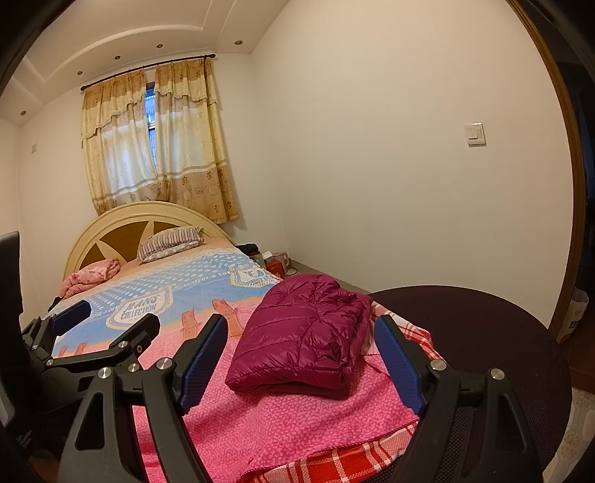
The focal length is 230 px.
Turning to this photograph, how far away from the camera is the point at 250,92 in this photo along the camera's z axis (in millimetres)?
1942

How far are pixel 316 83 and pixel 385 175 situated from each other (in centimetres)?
85.9

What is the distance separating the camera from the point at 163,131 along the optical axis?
1.618m

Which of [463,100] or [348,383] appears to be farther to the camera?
[463,100]

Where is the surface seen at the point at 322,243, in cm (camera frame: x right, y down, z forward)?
(17.8, -11.2, 187.6)

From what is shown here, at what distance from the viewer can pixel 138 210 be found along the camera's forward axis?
5.366 feet

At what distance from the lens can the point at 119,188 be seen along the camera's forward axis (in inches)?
60.73

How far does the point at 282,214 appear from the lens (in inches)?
91.68

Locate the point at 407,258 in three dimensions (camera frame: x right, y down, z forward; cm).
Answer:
(60.0, 0.9, 119.3)

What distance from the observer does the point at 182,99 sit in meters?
1.617

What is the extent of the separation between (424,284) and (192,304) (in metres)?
1.138

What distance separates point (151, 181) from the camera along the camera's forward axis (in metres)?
1.664

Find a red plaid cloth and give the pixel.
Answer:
(335, 464)

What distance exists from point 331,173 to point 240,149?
109.6cm

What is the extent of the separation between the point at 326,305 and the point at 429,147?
91.0cm

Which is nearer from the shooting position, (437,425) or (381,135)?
(437,425)

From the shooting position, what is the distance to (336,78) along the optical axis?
1.115 metres

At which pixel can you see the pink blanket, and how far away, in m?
(289, 420), 0.281 m
